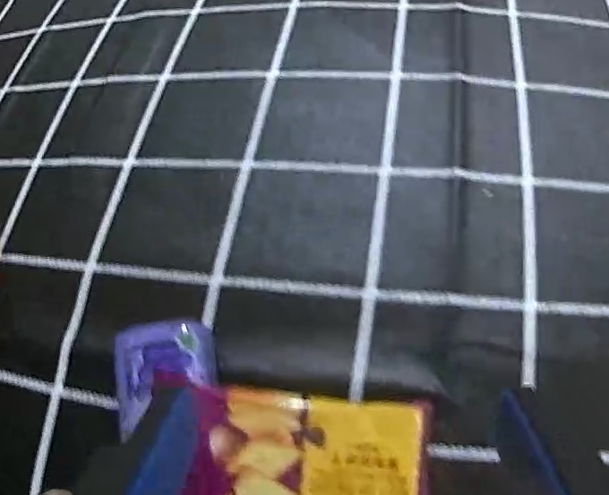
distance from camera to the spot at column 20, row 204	222mm.
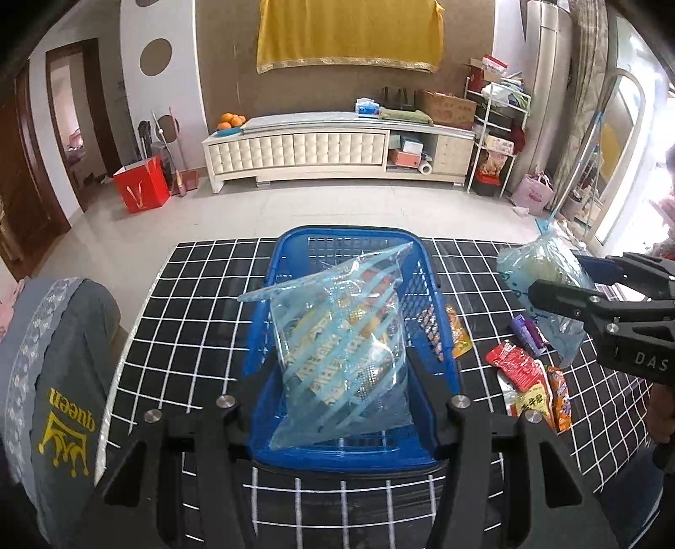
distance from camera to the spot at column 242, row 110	1459mm.
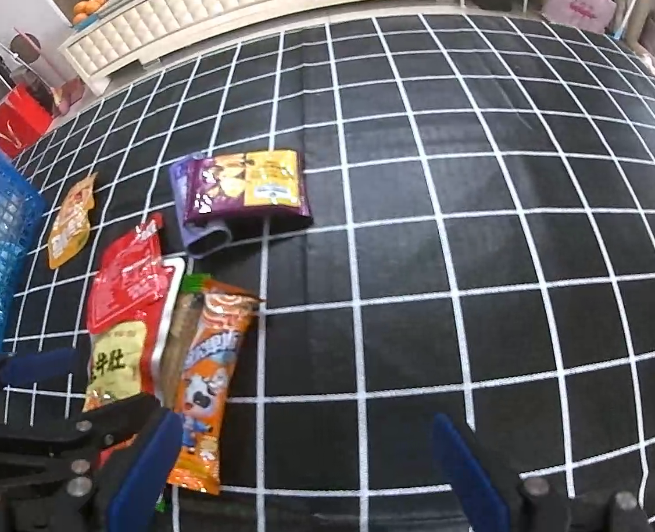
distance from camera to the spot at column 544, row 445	130mm.
